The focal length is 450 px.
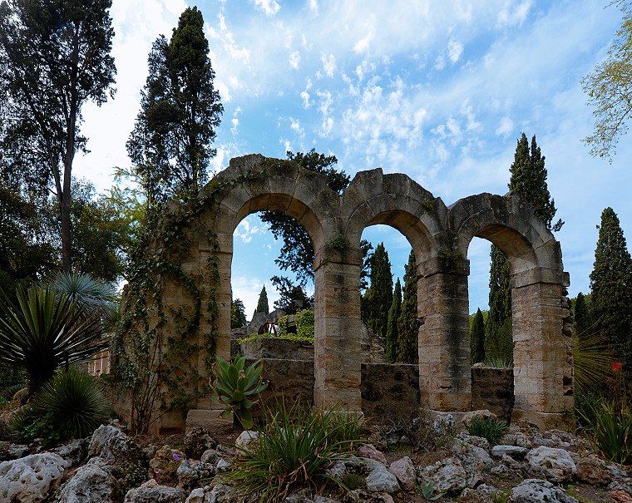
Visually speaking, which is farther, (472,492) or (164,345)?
(164,345)

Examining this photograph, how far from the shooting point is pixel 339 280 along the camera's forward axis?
262 inches

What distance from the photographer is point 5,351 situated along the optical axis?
6539 millimetres

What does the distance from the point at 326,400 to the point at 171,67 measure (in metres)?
16.4

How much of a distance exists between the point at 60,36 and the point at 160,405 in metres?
17.0

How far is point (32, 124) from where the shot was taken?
55.7ft

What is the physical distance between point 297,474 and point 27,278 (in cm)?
1569

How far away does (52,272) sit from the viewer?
1541 centimetres

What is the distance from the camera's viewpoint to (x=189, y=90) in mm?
18469

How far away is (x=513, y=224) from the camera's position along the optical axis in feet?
26.6

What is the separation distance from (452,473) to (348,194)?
416 cm

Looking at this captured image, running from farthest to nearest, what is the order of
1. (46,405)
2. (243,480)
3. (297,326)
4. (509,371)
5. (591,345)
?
(297,326), (591,345), (509,371), (46,405), (243,480)

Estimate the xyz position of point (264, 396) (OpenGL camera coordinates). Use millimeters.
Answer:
(-748, -2083, -6531)

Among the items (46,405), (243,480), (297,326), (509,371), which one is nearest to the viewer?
(243,480)

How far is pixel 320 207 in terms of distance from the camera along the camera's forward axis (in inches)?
270

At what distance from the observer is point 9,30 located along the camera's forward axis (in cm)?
1667

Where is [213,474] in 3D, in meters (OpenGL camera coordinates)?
(-1.00, -2.18, -4.43)

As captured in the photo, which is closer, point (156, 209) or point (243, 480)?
point (243, 480)

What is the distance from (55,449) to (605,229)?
1624cm

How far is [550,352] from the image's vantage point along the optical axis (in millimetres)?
7895

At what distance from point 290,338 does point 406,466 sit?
17.9 ft

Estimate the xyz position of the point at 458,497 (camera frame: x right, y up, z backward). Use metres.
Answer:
(1.30, -2.24, -4.12)

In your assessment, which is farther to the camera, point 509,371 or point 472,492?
point 509,371
